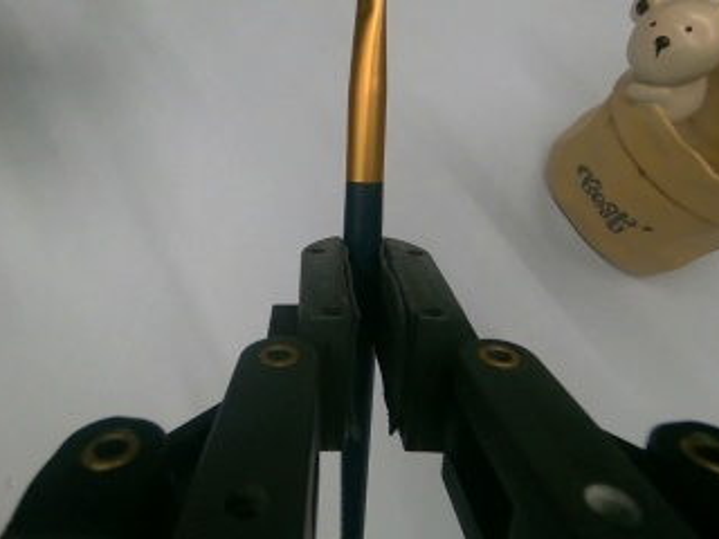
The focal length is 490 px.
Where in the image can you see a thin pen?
(365, 102)

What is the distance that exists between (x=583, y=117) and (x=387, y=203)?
94mm

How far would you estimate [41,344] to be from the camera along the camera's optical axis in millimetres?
218

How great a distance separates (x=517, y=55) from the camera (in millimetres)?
281

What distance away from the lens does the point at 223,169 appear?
0.252 m

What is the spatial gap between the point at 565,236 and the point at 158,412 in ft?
0.678

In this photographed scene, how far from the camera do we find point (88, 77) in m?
0.268

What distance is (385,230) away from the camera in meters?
0.243

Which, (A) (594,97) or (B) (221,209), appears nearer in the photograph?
(B) (221,209)

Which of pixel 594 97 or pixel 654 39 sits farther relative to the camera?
pixel 594 97

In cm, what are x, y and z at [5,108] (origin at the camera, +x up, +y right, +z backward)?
(9.1, -19.9, -25.9)

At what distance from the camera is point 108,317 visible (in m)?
0.223

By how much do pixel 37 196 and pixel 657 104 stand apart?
27.9cm

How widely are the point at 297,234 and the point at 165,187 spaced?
0.246 ft

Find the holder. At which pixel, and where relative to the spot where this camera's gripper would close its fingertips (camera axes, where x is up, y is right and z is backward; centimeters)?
[679, 192], offset (3.4, 11.2, -6.7)

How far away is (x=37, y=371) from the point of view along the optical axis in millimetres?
214

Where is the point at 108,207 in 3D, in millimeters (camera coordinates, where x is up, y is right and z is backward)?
(32, -129, -242)

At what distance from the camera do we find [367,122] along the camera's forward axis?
87mm

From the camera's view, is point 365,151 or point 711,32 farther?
point 711,32
